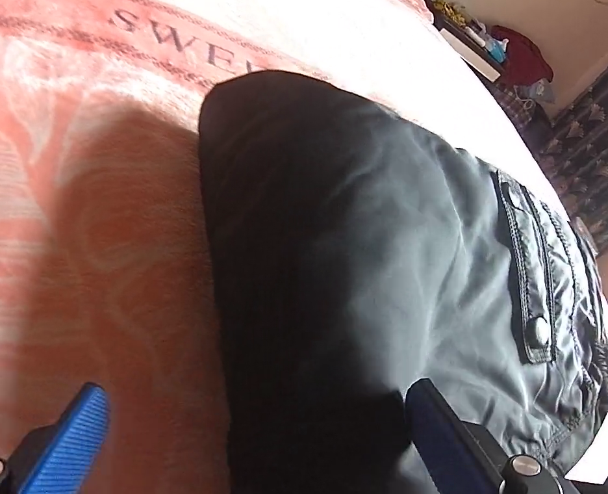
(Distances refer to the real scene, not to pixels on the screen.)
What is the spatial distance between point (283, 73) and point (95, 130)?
109 millimetres

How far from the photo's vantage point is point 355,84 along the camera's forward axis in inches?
16.70

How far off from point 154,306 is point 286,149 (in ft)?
0.288

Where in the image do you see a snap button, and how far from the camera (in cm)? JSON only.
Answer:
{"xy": [541, 331], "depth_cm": 20.0}

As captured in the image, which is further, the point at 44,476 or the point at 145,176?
the point at 145,176

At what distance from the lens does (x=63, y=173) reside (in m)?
0.170

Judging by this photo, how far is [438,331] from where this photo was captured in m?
0.156

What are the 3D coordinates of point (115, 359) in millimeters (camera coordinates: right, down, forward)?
(-75, 45, 141)

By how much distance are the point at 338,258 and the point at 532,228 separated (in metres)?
0.165

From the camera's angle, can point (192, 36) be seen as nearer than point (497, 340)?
No

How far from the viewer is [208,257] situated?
0.194 meters

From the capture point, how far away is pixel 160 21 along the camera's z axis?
0.295m

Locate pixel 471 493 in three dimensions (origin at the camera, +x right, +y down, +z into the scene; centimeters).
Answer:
(3.9, 5.2, 7.0)

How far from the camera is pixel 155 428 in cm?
13.6

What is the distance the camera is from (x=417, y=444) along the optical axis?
0.335ft

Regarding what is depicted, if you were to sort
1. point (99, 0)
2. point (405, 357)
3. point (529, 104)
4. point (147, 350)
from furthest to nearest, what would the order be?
point (529, 104), point (99, 0), point (147, 350), point (405, 357)

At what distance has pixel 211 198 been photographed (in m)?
0.180

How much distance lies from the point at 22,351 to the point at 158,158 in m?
0.129
